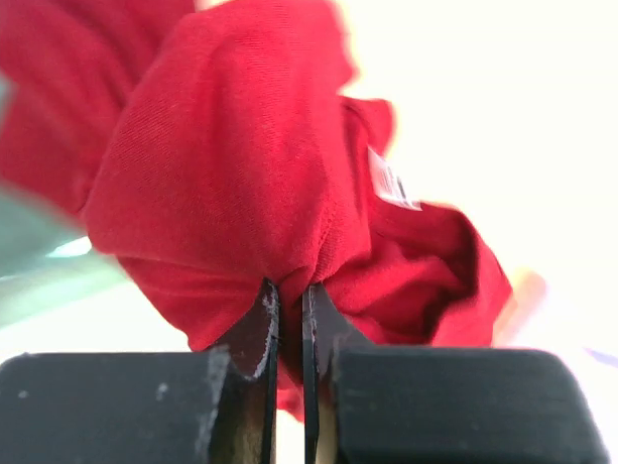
I want to know how far pixel (227, 230) is from pixel (391, 52). In millimetres, please.
Answer: Looks like 494 mm.
Let me know the depth of pixel (227, 230). In millimetres, please.
Answer: About 147 mm from the camera.
dist pixel (429, 52) to pixel (573, 56) (millimetres)?
Answer: About 183 mm apart.
